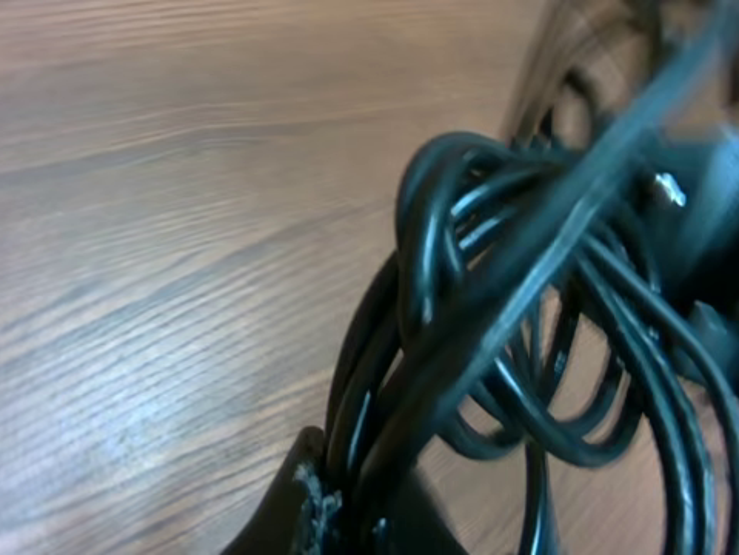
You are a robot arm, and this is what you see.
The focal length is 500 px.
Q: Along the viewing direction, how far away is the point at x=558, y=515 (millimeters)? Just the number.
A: 414
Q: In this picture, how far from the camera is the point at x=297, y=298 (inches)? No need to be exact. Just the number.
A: 15
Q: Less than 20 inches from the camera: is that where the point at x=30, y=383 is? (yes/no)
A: Yes.
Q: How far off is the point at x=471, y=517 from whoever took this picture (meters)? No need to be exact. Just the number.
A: 0.38
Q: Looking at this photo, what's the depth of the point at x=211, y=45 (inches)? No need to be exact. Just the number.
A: 17
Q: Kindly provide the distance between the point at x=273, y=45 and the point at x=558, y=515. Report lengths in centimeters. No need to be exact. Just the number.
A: 49
